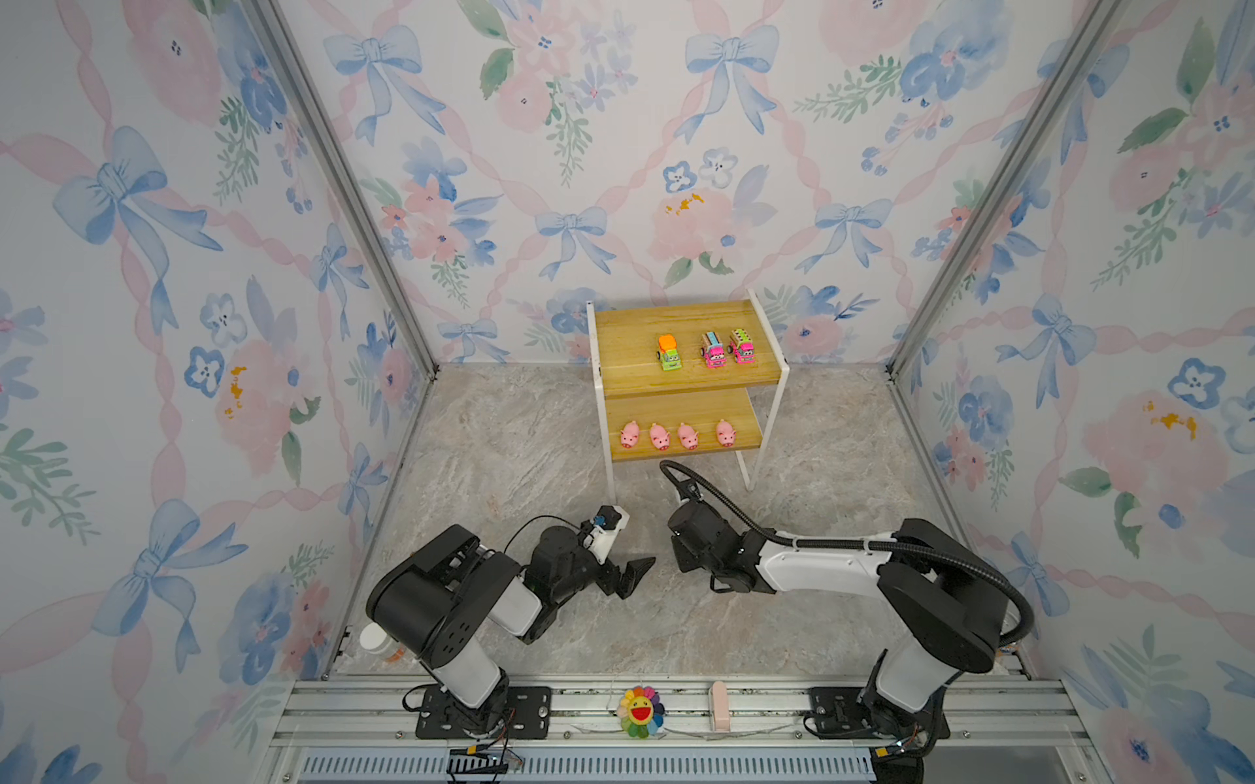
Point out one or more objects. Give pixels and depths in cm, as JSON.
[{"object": "wooden two-tier shelf white frame", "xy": [691, 378], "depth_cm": 75.3}, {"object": "aluminium base rail", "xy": [768, 741], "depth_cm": 73.7}, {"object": "pink eraser block", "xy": [721, 717], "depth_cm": 72.7}, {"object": "colourful smiling flower plush", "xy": [641, 709], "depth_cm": 75.2}]
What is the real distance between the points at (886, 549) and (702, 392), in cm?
34.1
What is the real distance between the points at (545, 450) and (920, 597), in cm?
77.4
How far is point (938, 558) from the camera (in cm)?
45.9
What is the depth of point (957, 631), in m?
0.45
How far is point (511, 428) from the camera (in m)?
1.11
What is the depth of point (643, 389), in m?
0.74
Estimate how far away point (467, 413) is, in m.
1.14
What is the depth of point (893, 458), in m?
1.06
